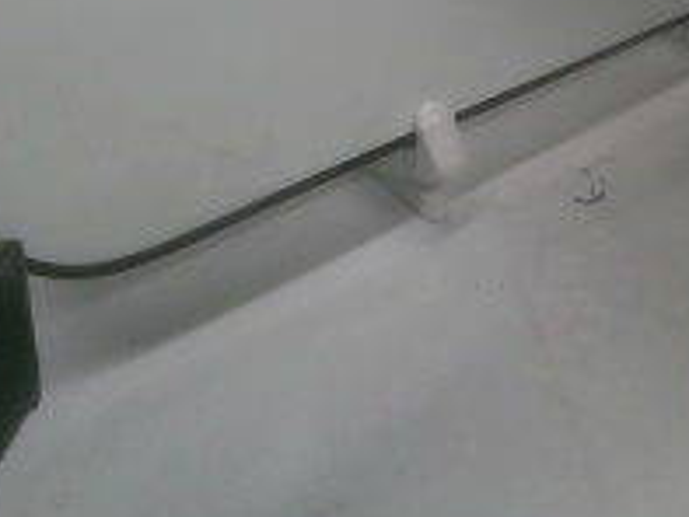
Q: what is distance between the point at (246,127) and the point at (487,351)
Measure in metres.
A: 0.084 m
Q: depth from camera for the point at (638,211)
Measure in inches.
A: 9.6 in.
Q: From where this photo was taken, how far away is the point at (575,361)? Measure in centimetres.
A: I'd say 20.1 cm.
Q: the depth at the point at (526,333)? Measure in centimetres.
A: The point at (526,333) sits about 20.5 cm away.
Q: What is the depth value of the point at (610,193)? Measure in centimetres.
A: Close to 24.9 cm.
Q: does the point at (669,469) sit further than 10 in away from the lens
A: no
